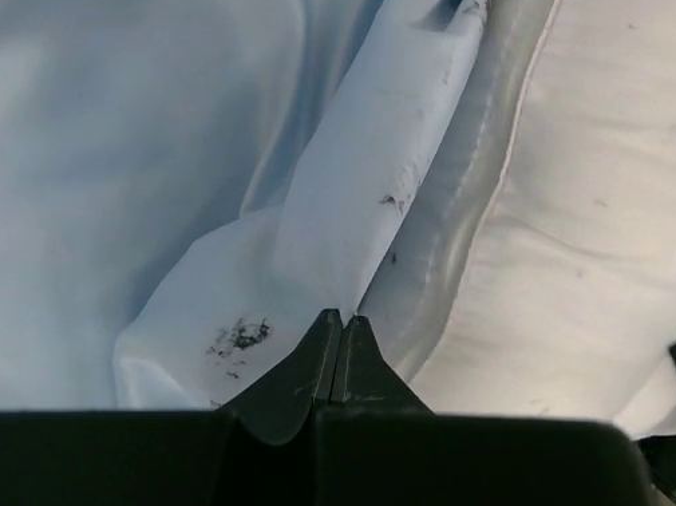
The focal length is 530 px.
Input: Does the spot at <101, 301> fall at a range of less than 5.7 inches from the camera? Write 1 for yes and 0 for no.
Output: 0
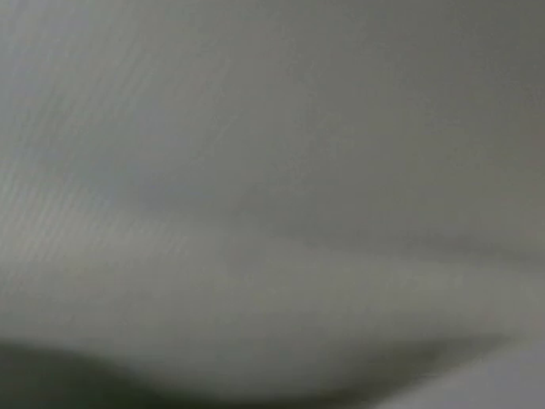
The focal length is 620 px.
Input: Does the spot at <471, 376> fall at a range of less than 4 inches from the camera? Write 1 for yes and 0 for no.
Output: 0
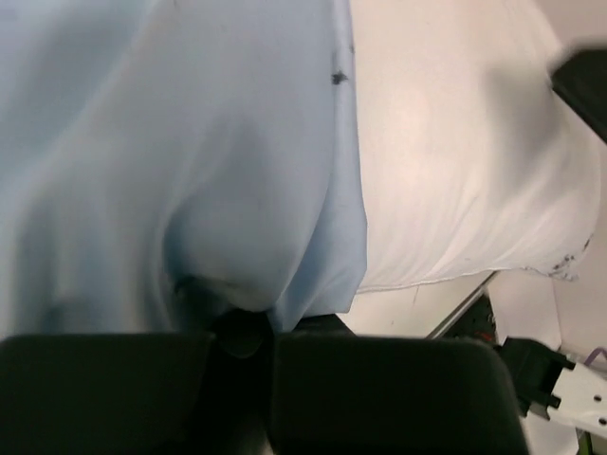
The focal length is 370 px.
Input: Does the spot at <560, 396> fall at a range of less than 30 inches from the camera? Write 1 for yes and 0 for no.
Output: 1
